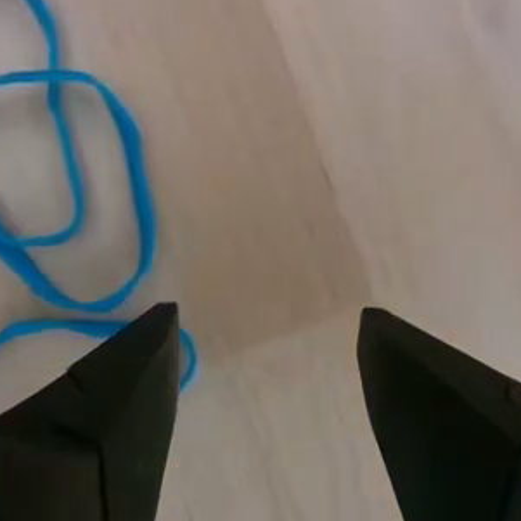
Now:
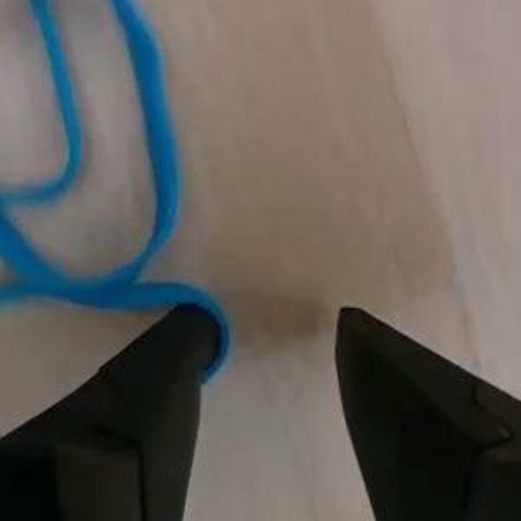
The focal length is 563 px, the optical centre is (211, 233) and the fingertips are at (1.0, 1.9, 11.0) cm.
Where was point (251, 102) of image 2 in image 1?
[210, 170]
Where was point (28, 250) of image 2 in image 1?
[46, 281]
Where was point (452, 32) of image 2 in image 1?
[361, 114]
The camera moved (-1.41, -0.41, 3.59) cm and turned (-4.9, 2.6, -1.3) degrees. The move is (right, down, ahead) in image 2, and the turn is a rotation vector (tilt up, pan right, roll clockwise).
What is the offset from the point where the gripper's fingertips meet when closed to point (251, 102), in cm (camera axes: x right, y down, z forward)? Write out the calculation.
Match in image 1: (210, 170)
Lens distortion: small
With the camera's turn undone = (210, 170) rotated by (4.9, -2.6, 1.3) degrees = (186, 120)
Disparity in x = 186 - 251 = -65 px
Pixels from centre = 186 - 211 = -25 px
Depth = (focal length * move right - pixels from centre * move ahead) / disparity = (563 * (-1.41) - (-25) * 3.59) / (-65) = (-793.83 - (-89.75)) / (-65) = -704.08 / (-65) = 10.8 cm
Right of the camera = (x - centre x) * depth / focal length = (251 - 211) * 10.8 / 563 = 0.8 cm
Down from the camera = (y - centre y) * depth / focal length = (102 - 233) * 10.8 / 563 = -2.5 cm
Offset = (right, down, depth) - fingertips = (0.8, -2.5, 10.8) - (1.0, 1.9, 11.0) = (-0.2, -4.4, -0.2) cm
Between the fingers? no
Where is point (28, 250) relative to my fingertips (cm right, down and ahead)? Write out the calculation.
Match in image 1: (46, 281)
Lens distortion: small
With the camera's turn undone = (46, 281) rotated by (4.9, -2.6, 1.3) degrees = (18, 229)
Disparity in y = 229 - 250 = -21 px
Pixels from centre = 229 - 233 = -4 px
Depth = (focal length * move down - pixels from centre * move ahead) / disparity = (563 * (-0.41) - (-4) * 3.59) / (-21) = (-230.83 - (-14.36)) / (-21) = -216.47 / (-21) = 10.3 cm
Right of the camera = (x - centre x) * depth / focal length = (28 - 211) * 10.3 / 563 = -3.3 cm
Down from the camera = (y - centre y) * depth / focal length = (250 - 233) * 10.3 / 563 = 0.3 cm
Offset = (right, down, depth) - fingertips = (-3.3, 0.3, 10.3) - (1.0, 1.9, 11.0) = (-4.3, -1.6, -0.7) cm
Between the fingers? maybe
